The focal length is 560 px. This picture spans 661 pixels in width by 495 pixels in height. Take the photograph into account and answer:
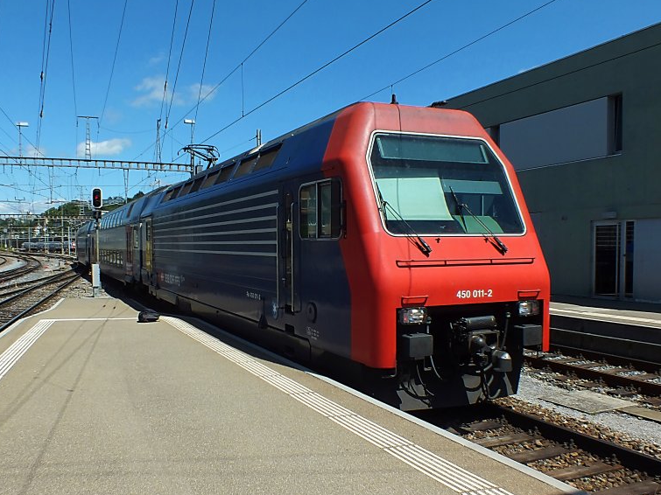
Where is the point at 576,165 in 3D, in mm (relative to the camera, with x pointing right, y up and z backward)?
(7877, 2616, -18879)

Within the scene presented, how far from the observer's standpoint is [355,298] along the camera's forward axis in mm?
5732

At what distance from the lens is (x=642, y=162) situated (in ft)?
55.8

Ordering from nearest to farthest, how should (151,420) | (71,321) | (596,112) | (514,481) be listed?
1. (514,481)
2. (151,420)
3. (71,321)
4. (596,112)

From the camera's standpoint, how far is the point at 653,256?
54.8 feet

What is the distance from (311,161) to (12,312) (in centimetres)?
1315

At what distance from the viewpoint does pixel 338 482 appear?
3.84 metres

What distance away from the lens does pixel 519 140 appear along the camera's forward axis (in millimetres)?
21040

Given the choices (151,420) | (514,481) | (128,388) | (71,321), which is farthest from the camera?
(71,321)

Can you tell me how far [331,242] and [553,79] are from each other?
638 inches

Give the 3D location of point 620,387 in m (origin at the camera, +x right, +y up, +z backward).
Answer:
(4.07, -1.99, -8.19)

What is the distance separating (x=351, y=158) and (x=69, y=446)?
12.4 ft

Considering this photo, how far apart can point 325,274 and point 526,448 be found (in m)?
2.67

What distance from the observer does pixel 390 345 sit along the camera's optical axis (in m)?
5.43

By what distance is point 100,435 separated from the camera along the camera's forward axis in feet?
15.5

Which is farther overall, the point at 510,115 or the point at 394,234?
the point at 510,115

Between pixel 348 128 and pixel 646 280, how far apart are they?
46.1ft

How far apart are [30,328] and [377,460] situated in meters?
9.17

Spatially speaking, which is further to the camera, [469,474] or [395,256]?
[395,256]

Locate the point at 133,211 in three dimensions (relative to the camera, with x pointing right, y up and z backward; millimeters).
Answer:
(-6765, 1247, -18944)

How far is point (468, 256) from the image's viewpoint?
5893mm

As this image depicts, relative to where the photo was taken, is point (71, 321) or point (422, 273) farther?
point (71, 321)

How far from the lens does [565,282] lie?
1945 cm
